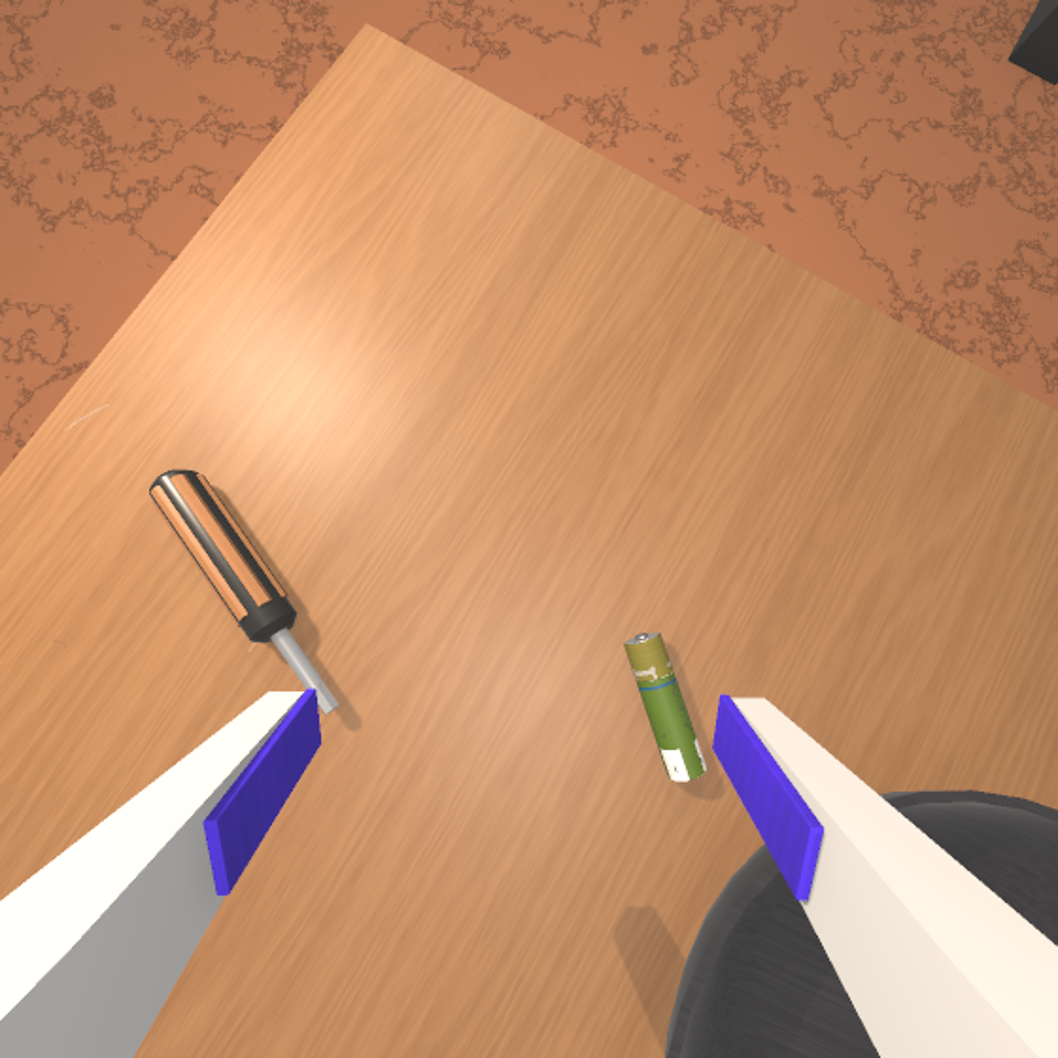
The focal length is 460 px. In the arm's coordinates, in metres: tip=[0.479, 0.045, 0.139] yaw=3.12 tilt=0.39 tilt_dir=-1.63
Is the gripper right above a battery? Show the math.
Battery: at (665, 707)
Going straight down, the gripper lands at: (516, 651)
Gap right in the picture ≈ 0.053 m
Gap up in the picture ≈ -0.017 m
Picture right, in the arm's axes = (cos(yaw), sin(yaw)) = (cos(3.12), sin(3.12)) = (-1.000, 0.022)
Picture up, in the arm's axes = (-sin(yaw), cos(yaw)) = (-0.022, -1.000)
Move = gap right × picture right + gap up × picture up = 0.053 × (-1.000, 0.022) + (-0.017) × (-0.022, -1.000) = (-0.053, 0.018) m
New position = tip + move = (0.479, 0.045) + (-0.053, 0.018) = (0.426, 0.063) m
Length of the move = √((-0.053)² + 0.018²) = 0.056 m
Lined up (within 0.02 m)? 0.056 ≥ 0.02, so no
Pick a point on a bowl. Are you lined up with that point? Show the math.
Bowl: at (784, 962)
Going straight down, the gripper lands at: (516, 651)
Gap right in the picture ≈ 0.097 m
Gap up in the picture ≈ -0.105 m
Picture right, in the arm's axes = (cos(yaw), sin(yaw)) = (cos(3.12), sin(3.12)) = (-1.000, 0.022)
Picture up, in the arm's axes = (-sin(yaw), cos(yaw)) = (-0.022, -1.000)
Move = gap right × picture right + gap up × picture up = 0.097 × (-1.000, 0.022) + (-0.105) × (-0.022, -1.000) = (-0.095, 0.107) m
New position = tip + move = (0.479, 0.045) + (-0.095, 0.107) = (0.384, 0.152) m
Length of the move = √((-0.095)² + 0.107²) = 0.143 m
Lined up (within 0.02 m)? 0.143 ≥ 0.02, so no
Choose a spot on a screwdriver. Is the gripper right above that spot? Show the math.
Screwdriver: at (233, 569)
Going straight down, the gripper lands at: (516, 651)
Gap right in the picture ≈ -0.101 m
Gap up in the picture ≈ 0.029 m
Picture right, in the arm's axes = (cos(yaw), sin(yaw)) = (cos(3.12), sin(3.12)) = (-1.000, 0.022)
Picture up, in the arm's axes = (-sin(yaw), cos(yaw)) = (-0.022, -1.000)
Move = gap right × picture right + gap up × picture up = -0.101 × (-1.000, 0.022) + 0.029 × (-0.022, -1.000) = (0.100, -0.031) m
New position = tip + move = (0.479, 0.045) + (0.100, -0.031) = (0.579, 0.014) m
Length of the move = √(0.100² + (-0.031)²) = 0.105 m
Lined up (within 0.02 m)? 0.105 ≥ 0.02, so no
